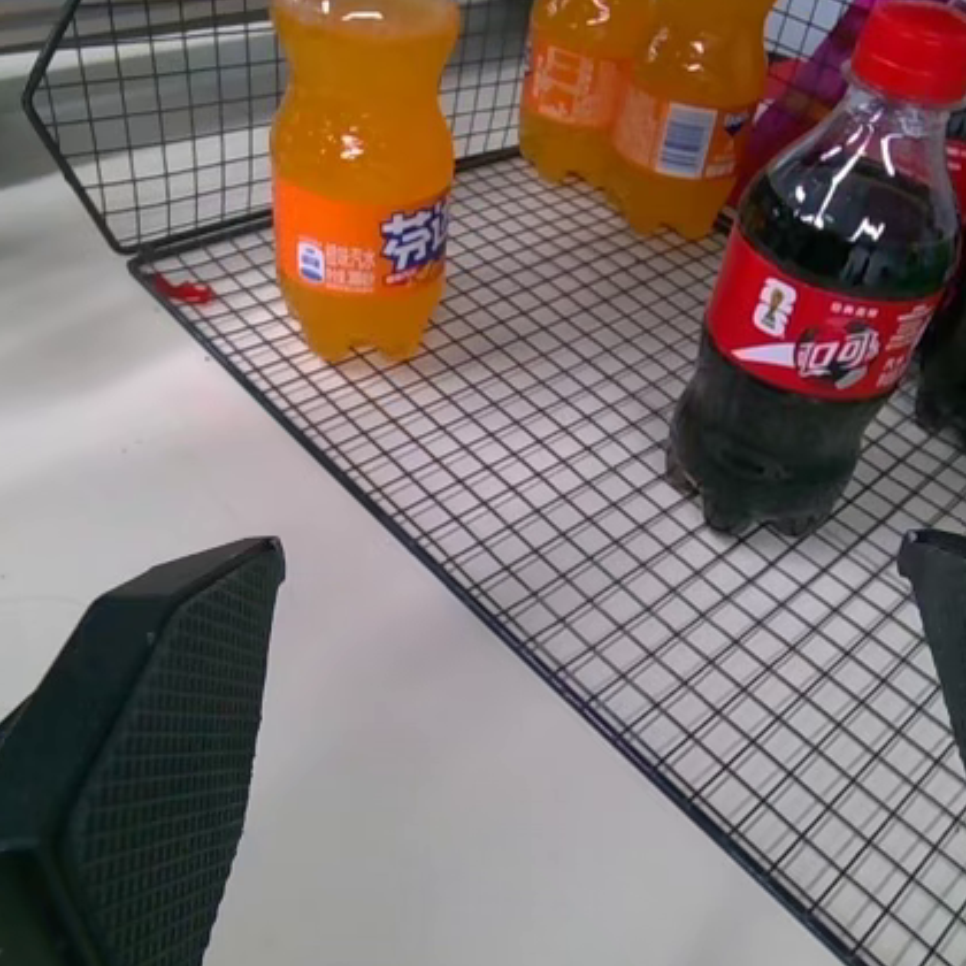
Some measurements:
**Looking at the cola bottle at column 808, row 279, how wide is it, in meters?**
0.058 meters

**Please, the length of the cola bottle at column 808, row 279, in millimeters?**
156 millimeters

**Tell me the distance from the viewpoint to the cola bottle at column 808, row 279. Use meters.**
0.238 meters

